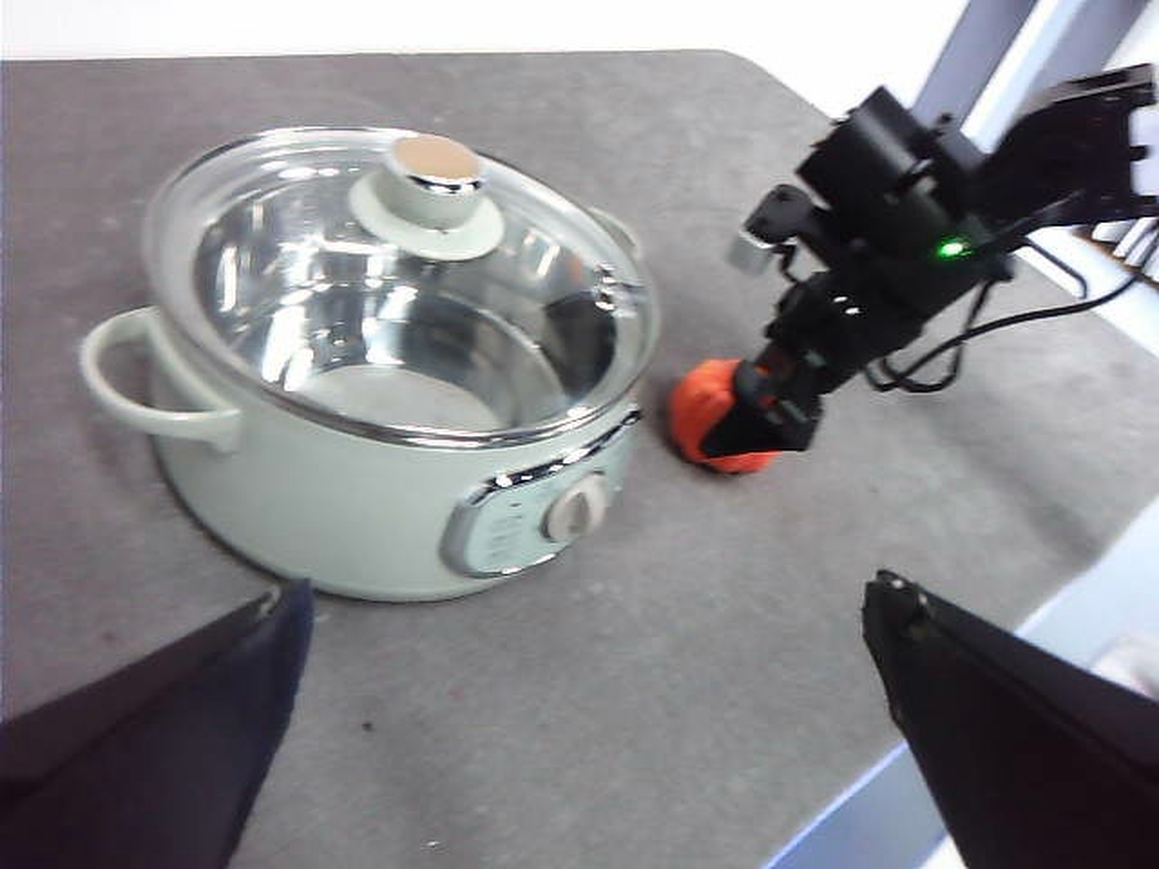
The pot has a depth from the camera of 36.1 cm.
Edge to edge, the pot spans 24.4 cm.
